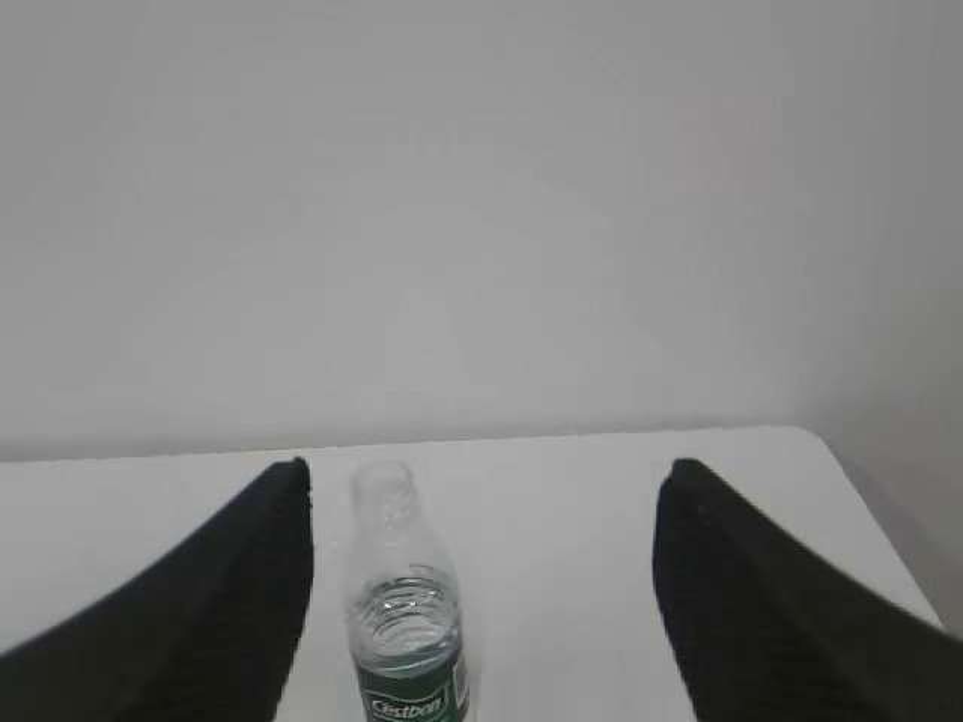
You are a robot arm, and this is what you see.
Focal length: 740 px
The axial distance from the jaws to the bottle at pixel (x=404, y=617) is 16.3 centimeters.
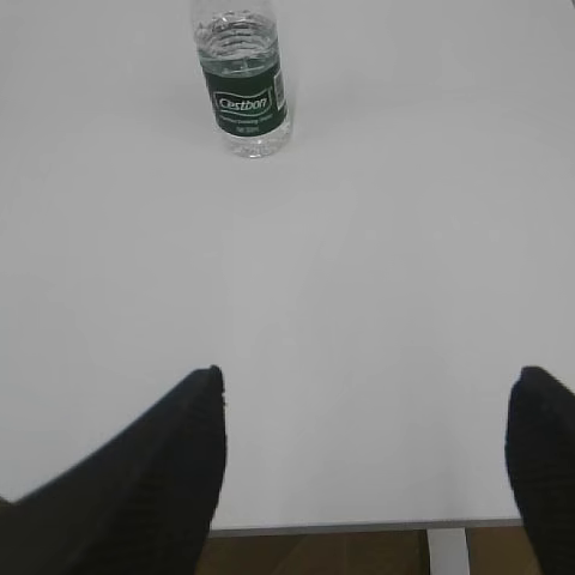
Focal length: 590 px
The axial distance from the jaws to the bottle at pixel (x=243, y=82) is 31.9 centimeters.
